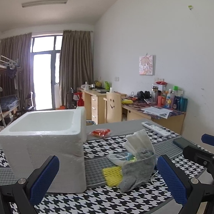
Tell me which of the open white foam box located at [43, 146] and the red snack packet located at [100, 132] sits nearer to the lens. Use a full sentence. Between the red snack packet located at [100, 132] and the open white foam box located at [43, 146], the nearer to the camera turns out to be the open white foam box.
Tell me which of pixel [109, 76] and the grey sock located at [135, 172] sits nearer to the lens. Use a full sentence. Between the grey sock located at [135, 172] and pixel [109, 76], the nearer to the camera turns out to be the grey sock located at [135, 172].
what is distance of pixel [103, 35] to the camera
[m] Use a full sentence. The distance from the camera to pixel [103, 35] is 2.948 m.
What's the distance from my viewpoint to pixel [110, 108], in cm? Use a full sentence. Pixel [110, 108] has a depth from the camera of 146.3 cm.
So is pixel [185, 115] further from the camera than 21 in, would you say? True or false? true
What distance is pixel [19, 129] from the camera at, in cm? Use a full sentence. The camera is separated from pixel [19, 129] by 23.1 cm.
